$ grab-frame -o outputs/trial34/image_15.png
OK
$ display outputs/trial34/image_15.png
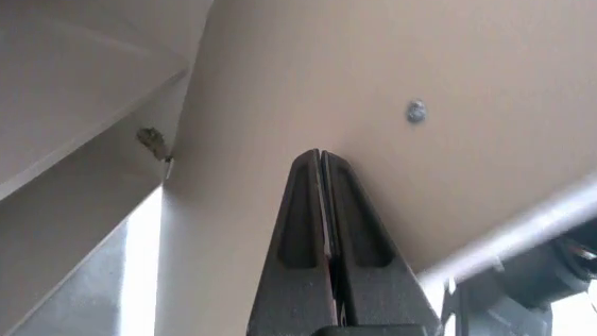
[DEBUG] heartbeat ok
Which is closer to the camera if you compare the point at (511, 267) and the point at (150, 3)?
the point at (511, 267)
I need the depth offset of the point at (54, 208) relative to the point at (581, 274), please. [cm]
15.2 cm
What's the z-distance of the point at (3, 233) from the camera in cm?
44.0 cm
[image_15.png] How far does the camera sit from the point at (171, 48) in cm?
46.8 cm
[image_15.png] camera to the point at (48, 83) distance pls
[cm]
32.9 cm
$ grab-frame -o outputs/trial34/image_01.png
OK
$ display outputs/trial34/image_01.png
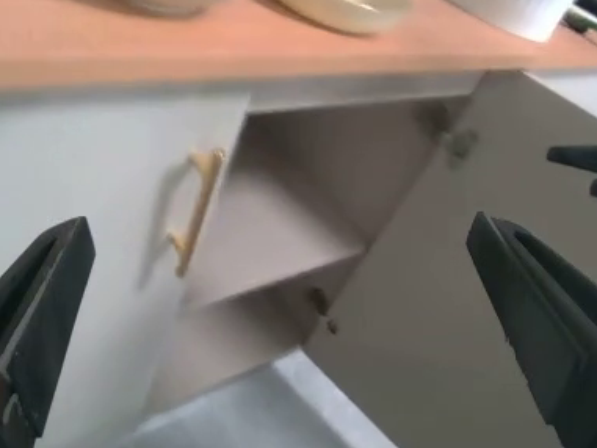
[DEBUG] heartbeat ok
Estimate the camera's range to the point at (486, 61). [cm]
54.6 cm
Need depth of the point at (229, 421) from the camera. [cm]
100.1 cm
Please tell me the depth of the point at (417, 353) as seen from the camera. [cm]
84.9 cm
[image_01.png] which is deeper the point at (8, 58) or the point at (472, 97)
the point at (472, 97)
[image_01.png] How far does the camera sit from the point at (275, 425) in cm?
104.5 cm
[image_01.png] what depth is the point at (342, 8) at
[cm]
43.0 cm
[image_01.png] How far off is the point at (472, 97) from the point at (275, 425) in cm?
73.1 cm
